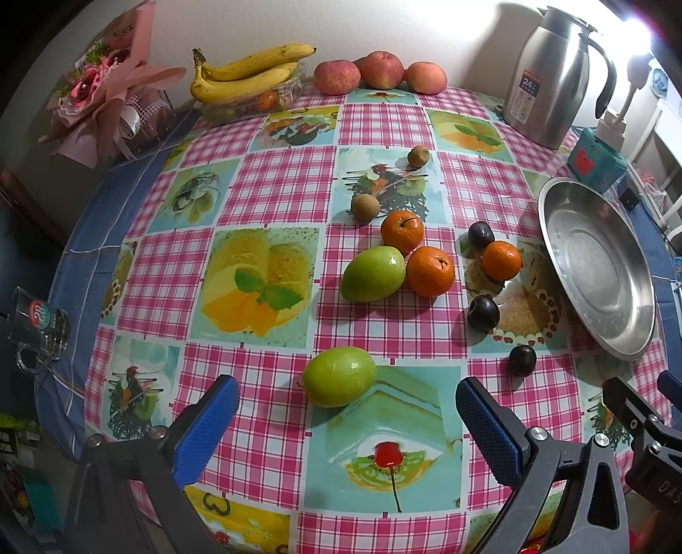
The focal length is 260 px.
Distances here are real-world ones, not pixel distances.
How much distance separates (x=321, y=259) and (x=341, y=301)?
4.4 centimetres

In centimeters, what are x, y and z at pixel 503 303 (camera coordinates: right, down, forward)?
(14.1, 0.3, 20.4)

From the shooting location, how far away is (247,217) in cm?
25.3

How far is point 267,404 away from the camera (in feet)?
0.60

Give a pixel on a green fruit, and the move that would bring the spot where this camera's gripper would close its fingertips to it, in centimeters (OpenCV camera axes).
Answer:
(339, 376), offset (-0.4, 1.3, 2.7)

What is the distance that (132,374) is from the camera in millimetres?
196

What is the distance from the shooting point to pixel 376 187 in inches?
10.11

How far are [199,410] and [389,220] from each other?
0.19 m

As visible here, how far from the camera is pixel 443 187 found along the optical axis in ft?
0.83

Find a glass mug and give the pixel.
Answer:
(39,328)

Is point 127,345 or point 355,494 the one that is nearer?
point 355,494

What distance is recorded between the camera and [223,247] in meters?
0.24

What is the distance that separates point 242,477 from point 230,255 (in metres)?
0.20

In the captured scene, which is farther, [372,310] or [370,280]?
[372,310]

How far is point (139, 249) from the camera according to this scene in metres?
0.25

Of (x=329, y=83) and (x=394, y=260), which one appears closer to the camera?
(x=394, y=260)

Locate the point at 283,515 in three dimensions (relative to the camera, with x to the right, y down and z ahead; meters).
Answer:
(-0.046, 0.159, 0.142)

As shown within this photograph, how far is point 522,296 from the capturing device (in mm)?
205

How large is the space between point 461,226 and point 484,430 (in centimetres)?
20.7

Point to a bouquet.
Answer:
[98,90]
